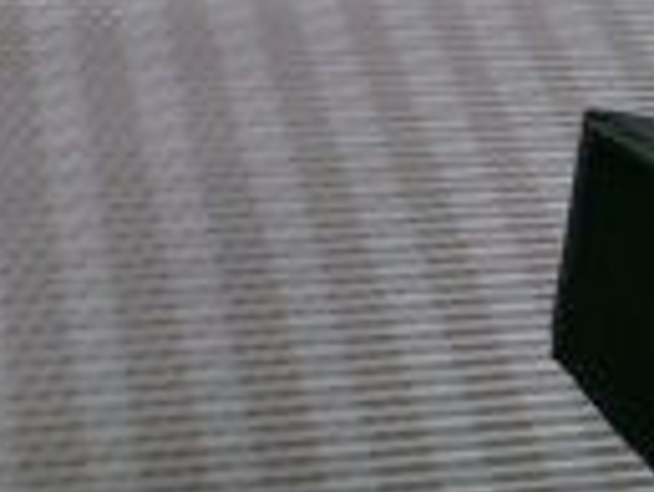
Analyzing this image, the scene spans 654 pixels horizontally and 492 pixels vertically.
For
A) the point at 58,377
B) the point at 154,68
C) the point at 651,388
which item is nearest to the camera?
the point at 651,388

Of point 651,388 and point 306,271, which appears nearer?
point 651,388

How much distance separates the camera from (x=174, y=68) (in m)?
0.14

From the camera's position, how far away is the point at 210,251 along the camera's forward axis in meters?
0.13

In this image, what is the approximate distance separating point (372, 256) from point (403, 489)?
0.091ft

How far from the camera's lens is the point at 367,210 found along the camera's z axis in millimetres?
142

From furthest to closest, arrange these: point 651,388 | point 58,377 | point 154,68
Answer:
point 154,68
point 58,377
point 651,388

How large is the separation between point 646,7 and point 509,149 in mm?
38

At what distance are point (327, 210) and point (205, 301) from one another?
0.02 m

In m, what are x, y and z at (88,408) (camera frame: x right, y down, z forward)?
(-0.026, 0.018, 0.119)

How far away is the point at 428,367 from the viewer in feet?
0.44

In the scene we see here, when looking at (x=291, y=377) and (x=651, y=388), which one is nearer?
(x=651, y=388)

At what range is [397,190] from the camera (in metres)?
0.14

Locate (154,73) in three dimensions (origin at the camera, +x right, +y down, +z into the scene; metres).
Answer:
(-0.022, -0.022, 0.142)

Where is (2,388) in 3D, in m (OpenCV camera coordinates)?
(-0.035, 0.016, 0.117)

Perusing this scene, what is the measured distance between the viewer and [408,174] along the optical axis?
0.481 ft

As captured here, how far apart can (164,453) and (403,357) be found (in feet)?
0.10

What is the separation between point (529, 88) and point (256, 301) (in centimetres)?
5.4

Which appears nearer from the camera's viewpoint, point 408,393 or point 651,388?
point 651,388

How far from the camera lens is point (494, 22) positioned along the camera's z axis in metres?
0.16

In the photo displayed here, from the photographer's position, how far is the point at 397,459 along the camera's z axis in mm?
128

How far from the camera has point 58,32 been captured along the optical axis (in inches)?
5.54

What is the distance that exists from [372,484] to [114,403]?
0.095ft
